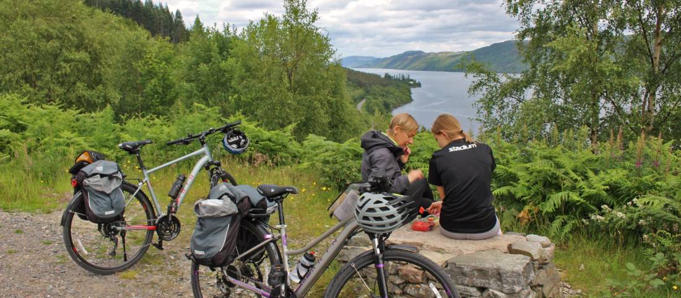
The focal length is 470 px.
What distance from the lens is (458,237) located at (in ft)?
13.6

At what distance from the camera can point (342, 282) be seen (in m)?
2.78

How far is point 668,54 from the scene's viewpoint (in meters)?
16.3

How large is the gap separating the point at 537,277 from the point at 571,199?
1810 millimetres

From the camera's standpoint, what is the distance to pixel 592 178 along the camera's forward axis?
17.9 feet

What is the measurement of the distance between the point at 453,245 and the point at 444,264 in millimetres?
346

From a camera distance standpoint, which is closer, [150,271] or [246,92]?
[150,271]

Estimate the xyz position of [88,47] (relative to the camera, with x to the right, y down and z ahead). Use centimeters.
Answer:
(-1797, -723, 3372)

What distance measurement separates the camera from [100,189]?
433cm

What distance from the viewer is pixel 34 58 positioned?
3194 cm

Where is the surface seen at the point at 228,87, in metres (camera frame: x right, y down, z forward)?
(-9.73, -5.36, 41.00)

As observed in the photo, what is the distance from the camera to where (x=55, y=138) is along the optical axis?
9180 millimetres

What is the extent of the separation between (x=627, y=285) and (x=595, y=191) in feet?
4.43

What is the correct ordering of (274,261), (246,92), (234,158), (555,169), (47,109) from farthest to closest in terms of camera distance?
1. (246,92)
2. (47,109)
3. (234,158)
4. (555,169)
5. (274,261)

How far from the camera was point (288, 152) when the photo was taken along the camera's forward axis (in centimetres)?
1014

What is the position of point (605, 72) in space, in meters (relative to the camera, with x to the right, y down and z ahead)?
(8.12, -2.33, 14.48)

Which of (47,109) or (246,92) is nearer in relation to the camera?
(47,109)

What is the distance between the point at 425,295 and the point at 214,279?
223 centimetres

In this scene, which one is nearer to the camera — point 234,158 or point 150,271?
point 150,271

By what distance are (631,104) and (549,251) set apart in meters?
14.1

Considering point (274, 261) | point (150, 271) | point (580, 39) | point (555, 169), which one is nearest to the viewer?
point (274, 261)

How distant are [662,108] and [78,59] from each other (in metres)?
33.5

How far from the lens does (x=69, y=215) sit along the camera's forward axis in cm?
443
